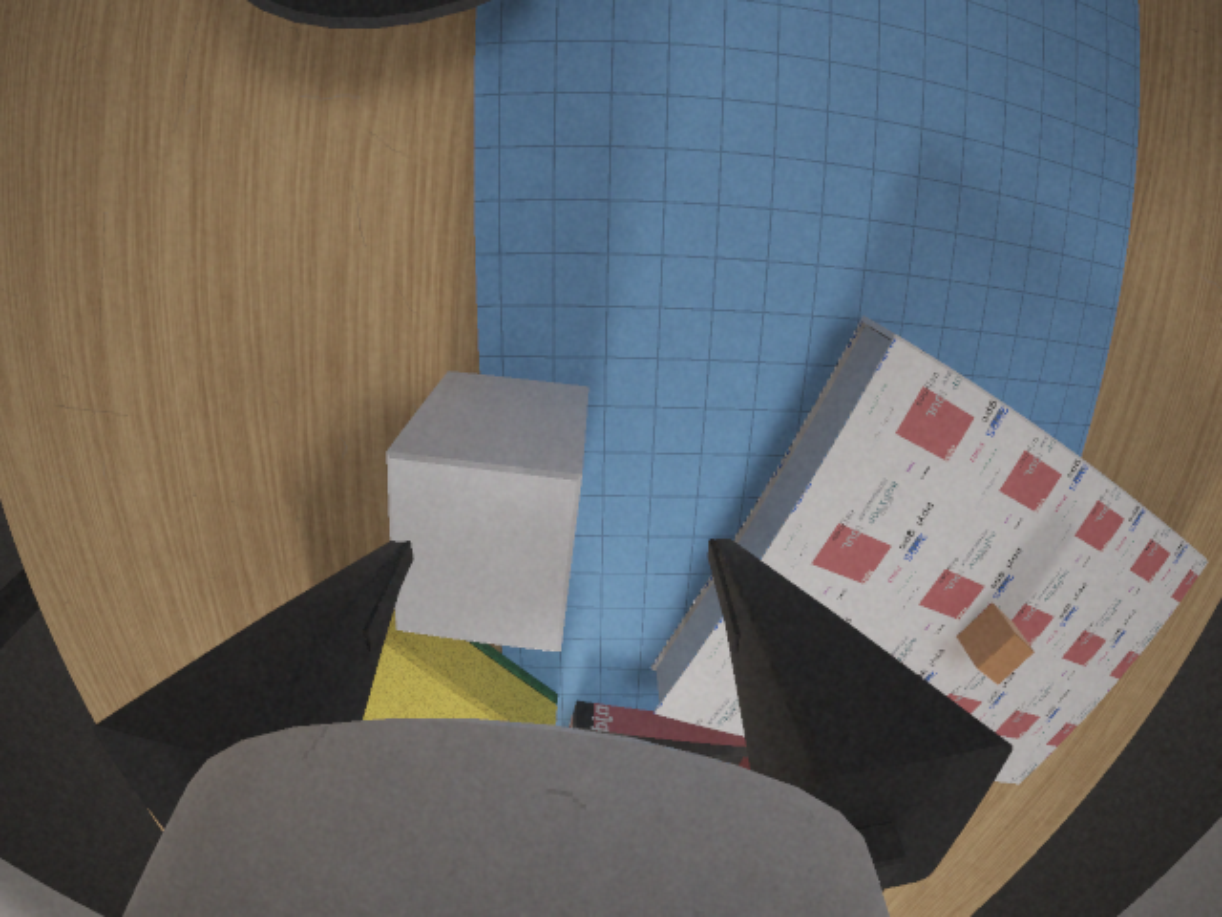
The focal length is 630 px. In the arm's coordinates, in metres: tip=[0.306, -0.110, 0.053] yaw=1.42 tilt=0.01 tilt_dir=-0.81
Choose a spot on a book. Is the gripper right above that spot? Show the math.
Book: at (944, 541)
Spot straight below the gripper: (563, 499)
Gap right in the image: about 0.128 m
Gap up in the image: about -0.041 m
Image right, in the arm's axes = (cos(yaw), sin(yaw)) = (cos(1.42), sin(1.42)) = (0.150, 0.989)
Image up, in the arm's axes = (-sin(yaw), cos(yaw)) = (-0.989, 0.150)
Move = gap right * image right + gap up * image up = 0.128 * (0.150, 0.989) + (-0.041) * (-0.989, 0.150) = (0.060, 0.120) m
Target = tip + move = (0.306, -0.110) + (0.060, 0.120) = (0.366, 0.010) m
Distance to move = sqrt(0.060^2 + 0.120^2) = 0.134 m
Lined up (within 0.02 m)? 0.134 >= 0.02, so no
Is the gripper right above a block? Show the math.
Block: at (489, 509)
Spot straight below the gripper: (563, 499)
Gap right in the image: about -0.018 m
Gap up in the image: about -0.003 m
Image right, in the arm's axes = (cos(yaw), sin(yaw)) = (cos(1.42), sin(1.42)) = (0.150, 0.989)
Image up, in the arm's axes = (-sin(yaw), cos(yaw)) = (-0.989, 0.150)
Move = gap right * image right + gap up * image up = -0.018 * (0.150, 0.989) + (-0.003) * (-0.989, 0.150) = (0.000, -0.018) m
Target = tip + move = (0.306, -0.110) + (0.000, -0.018) = (0.306, -0.128) m
Distance to move = sqrt(0.000^2 + (-0.018)^2) = 0.018 m
Lined up (within 0.02 m)? 0.018 < 0.02, so yes
